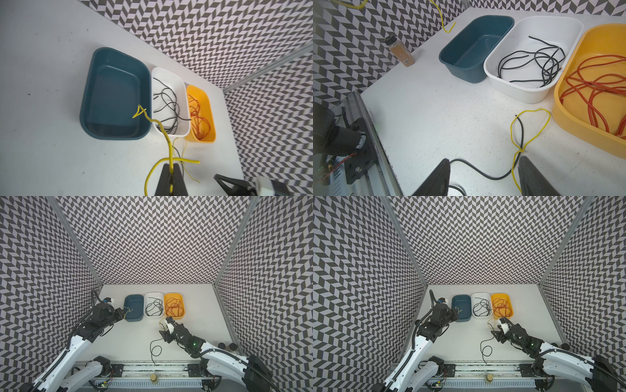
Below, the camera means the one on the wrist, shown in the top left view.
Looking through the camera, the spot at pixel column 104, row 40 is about 42 centimeters away.
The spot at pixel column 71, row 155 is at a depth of 25 centimeters.
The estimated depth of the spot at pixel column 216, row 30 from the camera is 51 centimeters.
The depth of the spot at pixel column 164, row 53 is 60 centimeters.
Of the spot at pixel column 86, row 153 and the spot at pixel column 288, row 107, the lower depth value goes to the spot at pixel column 86, row 153.
